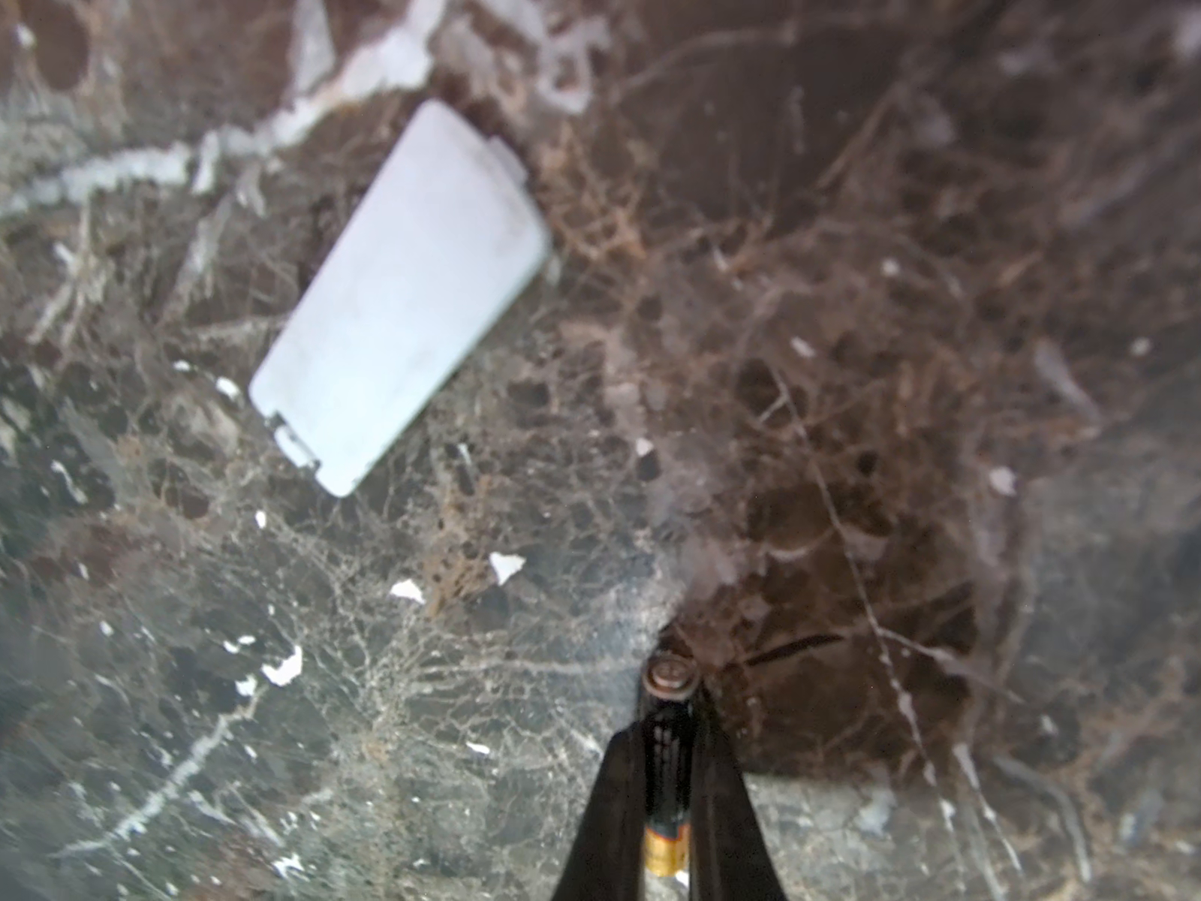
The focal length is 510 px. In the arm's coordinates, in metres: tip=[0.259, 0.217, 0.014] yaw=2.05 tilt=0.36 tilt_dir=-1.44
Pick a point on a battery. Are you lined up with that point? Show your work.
Battery: pixel (672, 673)
Where the gripper would land: (667, 733)
Error right in the image ≈ 0.002 m
Error up in the image ≈ 0.016 m
Image right, in the arm's axes = (cos(yaw), sin(yaw)) = (cos(2.05), sin(2.05)) = (-0.461, 0.887)
Image up, in the arm's axes = (-sin(yaw), cos(yaw)) = (-0.887, -0.461)
Move = error right * image right + error up * image up = 0.002 * (-0.461, 0.887) + 0.016 * (-0.887, -0.461) = (-0.015, -0.006) m
Target = tip + move = (0.259, 0.217) + (-0.015, -0.006) = (0.244, 0.211) m
Distance to move = sqrt((-0.015)^2 + (-0.006)^2) = 0.016 m
Lined up (within 0.02 m)? 0.016 < 0.02, so yes
